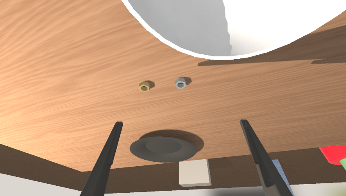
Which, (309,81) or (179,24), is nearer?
(179,24)

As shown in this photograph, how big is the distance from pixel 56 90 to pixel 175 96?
0.559 ft

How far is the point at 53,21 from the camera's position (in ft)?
0.442

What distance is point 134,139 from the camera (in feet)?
1.045

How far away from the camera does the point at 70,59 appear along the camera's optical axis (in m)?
0.166

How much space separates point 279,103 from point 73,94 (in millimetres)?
309

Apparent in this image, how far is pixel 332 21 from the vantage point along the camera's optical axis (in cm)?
13.1

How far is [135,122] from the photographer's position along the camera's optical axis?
26.5 cm

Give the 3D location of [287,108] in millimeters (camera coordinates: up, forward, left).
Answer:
(-17, 228, -183)

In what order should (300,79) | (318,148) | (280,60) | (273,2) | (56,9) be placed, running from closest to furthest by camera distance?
(273,2) → (56,9) → (280,60) → (300,79) → (318,148)

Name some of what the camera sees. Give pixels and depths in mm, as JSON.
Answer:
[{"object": "nut", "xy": [180, 85], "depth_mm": 190}, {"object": "plate", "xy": [162, 149], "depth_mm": 348}]

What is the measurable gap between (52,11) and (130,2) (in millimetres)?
97

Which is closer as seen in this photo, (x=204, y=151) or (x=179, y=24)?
(x=179, y=24)

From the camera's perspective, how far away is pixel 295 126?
268 millimetres

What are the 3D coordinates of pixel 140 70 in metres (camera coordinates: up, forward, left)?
(0.034, 0.176, 0.040)

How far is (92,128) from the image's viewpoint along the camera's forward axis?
11.20 inches

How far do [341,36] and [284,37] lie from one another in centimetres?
10.0

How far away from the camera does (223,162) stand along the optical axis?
2283mm
